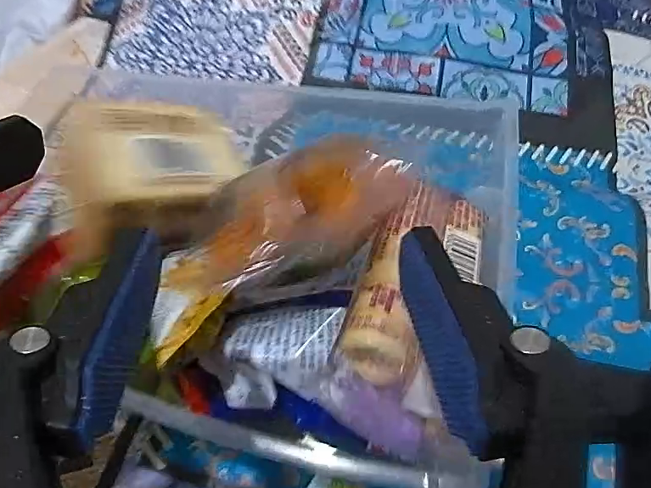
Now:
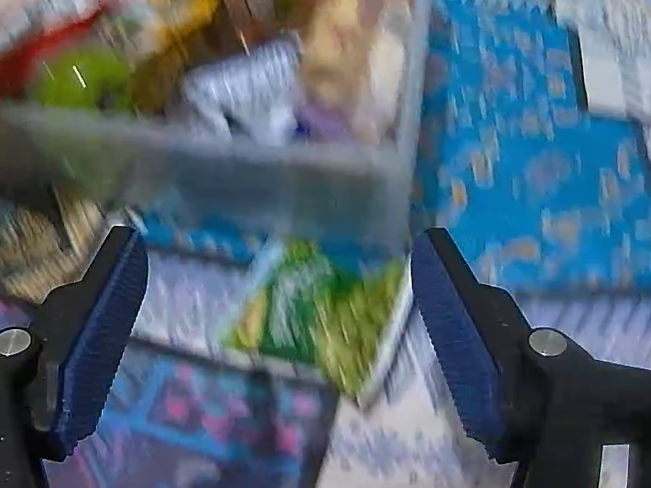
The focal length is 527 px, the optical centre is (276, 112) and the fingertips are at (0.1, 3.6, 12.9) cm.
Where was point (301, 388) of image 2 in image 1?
out of view
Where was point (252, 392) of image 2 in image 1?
out of view
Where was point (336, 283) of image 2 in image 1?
out of view
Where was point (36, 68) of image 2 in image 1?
[43, 290]
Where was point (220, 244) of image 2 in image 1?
[257, 480]
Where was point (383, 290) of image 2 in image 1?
out of view
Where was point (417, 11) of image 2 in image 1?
[489, 227]
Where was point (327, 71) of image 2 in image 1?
[375, 352]
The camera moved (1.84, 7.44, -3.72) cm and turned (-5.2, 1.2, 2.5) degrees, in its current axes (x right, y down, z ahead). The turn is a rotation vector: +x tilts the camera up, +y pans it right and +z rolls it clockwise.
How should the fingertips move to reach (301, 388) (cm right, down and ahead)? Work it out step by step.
In image 1: out of view, so can't triangulate
Depth by eye ≈ 17.8 cm
Right of the camera ≈ 1.0 cm
Down from the camera ≈ 10.3 cm
From the fingertips = (right, down, depth) - fingertips = (1.0, 10.3, 17.8) - (0.1, 3.6, 12.9) = (0.9, 6.7, 4.9) cm
Would the fingertips close on that exact spot? no
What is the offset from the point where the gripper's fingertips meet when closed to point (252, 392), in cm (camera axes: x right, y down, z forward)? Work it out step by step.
In image 1: out of view, so can't triangulate
Depth by eye ≈ 17.8 cm
Right of the camera ≈ -0.9 cm
Down from the camera ≈ 10.6 cm
From the fingertips = (right, down, depth) - fingertips = (-0.9, 10.6, 17.8) - (0.1, 3.6, 12.9) = (-1.0, 7.0, 4.9) cm
Would the fingertips close on that exact spot? no
